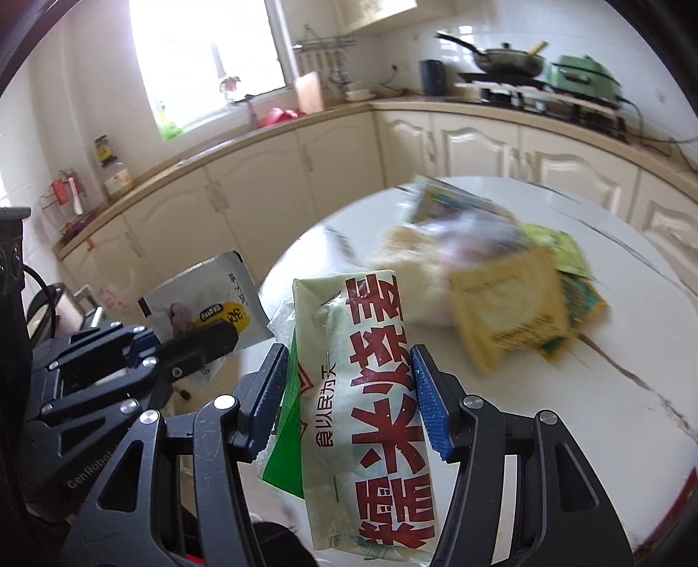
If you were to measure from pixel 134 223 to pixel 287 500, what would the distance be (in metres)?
1.204

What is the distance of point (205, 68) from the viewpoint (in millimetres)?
1124

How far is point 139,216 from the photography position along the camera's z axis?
2.852 ft

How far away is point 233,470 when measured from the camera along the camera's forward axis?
5.0 cm

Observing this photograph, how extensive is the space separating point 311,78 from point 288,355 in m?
1.478

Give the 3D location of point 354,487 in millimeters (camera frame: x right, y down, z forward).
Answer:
(3, 76, 78)

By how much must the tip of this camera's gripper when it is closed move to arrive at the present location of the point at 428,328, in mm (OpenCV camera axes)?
(66, 1, 79)

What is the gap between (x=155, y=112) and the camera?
3.443 ft

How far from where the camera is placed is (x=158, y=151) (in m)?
1.167

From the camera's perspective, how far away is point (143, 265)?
3.208 feet

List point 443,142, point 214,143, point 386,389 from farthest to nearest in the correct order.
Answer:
point 214,143, point 443,142, point 386,389

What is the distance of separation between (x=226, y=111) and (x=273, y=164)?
0.695 m

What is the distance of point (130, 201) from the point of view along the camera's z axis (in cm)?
81.8

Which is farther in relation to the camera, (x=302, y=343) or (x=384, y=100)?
(x=384, y=100)

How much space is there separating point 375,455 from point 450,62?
176.7cm

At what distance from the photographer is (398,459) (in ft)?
0.269

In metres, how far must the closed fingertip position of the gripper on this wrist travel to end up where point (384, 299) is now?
0.033

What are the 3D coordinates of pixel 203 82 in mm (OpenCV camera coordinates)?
(-888, -1245, 1170)

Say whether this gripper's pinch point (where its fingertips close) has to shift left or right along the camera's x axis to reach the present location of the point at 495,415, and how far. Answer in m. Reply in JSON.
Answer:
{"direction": "right", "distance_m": 0.044}

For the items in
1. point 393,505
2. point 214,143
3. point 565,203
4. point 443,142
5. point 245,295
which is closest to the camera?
point 393,505

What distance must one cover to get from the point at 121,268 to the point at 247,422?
1.309 metres

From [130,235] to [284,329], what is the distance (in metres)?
1.192

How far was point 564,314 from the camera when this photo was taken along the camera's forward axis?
16.5 centimetres

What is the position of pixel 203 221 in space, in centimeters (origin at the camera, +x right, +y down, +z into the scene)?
(-62.2, -26.2, 104.9)

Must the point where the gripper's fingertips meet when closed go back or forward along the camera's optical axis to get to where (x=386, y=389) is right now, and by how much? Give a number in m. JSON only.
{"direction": "back", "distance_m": 0.029}

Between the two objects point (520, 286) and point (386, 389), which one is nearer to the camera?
point (386, 389)

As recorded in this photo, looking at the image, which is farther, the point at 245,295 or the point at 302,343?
the point at 245,295
